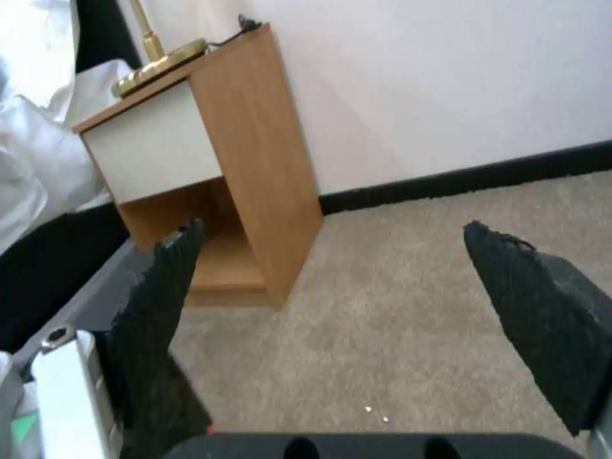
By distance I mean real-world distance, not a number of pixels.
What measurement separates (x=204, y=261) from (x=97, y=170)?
0.33m

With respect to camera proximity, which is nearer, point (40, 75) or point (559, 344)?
point (559, 344)

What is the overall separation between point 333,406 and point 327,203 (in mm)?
512

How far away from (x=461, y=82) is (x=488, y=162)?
6.42 inches

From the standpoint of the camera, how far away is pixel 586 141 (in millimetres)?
643

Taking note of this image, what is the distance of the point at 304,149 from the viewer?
877 mm

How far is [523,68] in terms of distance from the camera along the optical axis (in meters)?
0.62

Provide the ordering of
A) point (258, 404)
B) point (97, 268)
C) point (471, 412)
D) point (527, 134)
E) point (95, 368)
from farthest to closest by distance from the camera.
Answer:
point (97, 268) > point (527, 134) > point (258, 404) > point (471, 412) > point (95, 368)

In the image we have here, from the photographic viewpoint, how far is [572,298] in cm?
7.5

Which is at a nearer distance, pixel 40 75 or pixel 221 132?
pixel 221 132

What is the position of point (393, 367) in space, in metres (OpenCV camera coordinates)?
(0.147, 0.174, 0.522)

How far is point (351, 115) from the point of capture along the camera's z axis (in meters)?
0.80

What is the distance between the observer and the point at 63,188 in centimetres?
73.2

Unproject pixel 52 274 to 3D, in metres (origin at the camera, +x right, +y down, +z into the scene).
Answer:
(-0.584, 0.078, 0.714)

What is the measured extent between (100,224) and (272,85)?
52.8 centimetres

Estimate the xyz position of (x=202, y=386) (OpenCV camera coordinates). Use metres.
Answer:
(-0.220, 0.251, 0.658)

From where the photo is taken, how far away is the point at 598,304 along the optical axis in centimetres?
7.3

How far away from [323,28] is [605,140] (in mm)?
618

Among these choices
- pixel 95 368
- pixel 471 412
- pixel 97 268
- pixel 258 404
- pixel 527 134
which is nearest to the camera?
pixel 95 368

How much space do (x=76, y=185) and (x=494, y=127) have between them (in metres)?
1.00

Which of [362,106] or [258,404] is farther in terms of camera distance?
[362,106]

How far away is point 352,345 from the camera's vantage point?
1.922 feet

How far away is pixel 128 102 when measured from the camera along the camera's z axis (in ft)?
1.99
